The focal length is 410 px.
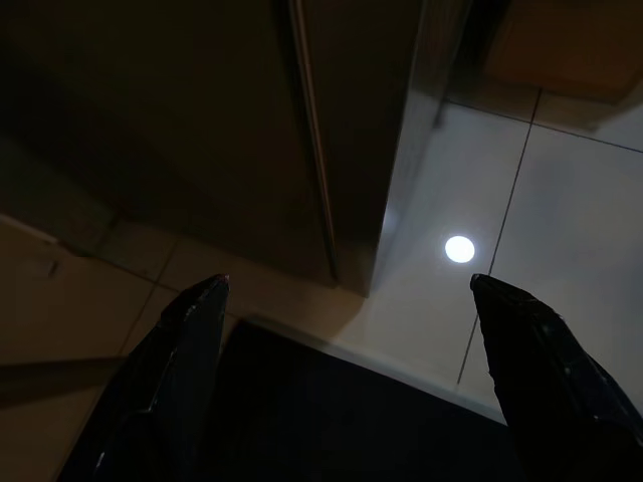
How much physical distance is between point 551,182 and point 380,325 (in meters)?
0.451

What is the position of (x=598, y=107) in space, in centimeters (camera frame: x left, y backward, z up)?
(-56.9, -86.4, 28.0)

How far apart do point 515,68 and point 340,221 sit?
0.638 m

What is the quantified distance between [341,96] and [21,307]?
0.881 meters

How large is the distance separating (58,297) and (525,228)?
0.926 metres

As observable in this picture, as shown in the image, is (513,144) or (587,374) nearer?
(587,374)

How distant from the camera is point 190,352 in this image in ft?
0.275

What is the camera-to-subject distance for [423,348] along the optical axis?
710 millimetres

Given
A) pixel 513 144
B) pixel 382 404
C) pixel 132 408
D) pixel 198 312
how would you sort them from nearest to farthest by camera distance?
pixel 132 408 → pixel 198 312 → pixel 382 404 → pixel 513 144

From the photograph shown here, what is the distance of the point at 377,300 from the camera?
74.8 centimetres

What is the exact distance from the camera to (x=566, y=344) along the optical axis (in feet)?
0.251

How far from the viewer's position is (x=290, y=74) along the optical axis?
201 mm

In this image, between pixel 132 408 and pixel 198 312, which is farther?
pixel 198 312

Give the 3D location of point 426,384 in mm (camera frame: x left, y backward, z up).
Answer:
(-164, -689, -242)

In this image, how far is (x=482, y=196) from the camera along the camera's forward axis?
2.669 ft

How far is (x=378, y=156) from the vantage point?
24.6 cm

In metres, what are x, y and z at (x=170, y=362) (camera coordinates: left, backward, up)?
(0.029, -0.075, -0.022)

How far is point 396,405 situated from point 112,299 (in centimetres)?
57.4

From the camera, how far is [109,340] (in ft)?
2.518

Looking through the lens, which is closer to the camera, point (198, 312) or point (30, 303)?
point (198, 312)

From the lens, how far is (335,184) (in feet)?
0.998

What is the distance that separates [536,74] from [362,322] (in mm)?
592

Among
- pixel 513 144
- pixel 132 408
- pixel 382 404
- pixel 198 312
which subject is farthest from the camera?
pixel 513 144
